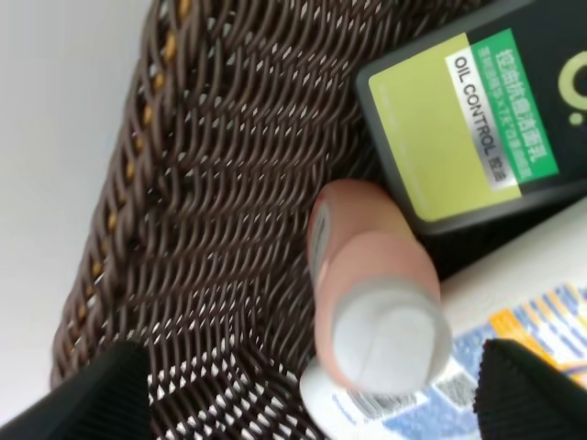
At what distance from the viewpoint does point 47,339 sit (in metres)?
0.297

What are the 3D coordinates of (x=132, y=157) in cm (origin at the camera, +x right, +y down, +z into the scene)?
(-4.9, -1.8, 16.9)

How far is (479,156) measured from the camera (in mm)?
167

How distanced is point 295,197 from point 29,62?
4.30 inches

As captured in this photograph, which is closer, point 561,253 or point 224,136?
point 561,253

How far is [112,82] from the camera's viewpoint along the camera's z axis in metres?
0.233

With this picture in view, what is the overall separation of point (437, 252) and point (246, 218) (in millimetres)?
75

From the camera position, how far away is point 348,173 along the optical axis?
0.224 meters

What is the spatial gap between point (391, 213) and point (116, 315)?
4.22 inches

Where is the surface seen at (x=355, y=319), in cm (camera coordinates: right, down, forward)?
(1.3, 2.2, 11.9)

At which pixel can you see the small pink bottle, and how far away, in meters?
(367,265), 0.134 meters

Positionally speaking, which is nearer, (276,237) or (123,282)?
(123,282)

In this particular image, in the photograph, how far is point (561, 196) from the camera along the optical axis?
159 mm

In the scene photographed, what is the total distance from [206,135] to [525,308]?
10.7cm

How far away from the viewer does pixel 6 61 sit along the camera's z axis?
0.198 m

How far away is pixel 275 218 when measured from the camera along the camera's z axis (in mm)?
228

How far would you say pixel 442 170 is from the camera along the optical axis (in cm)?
17.3

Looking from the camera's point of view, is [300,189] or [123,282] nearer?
[123,282]
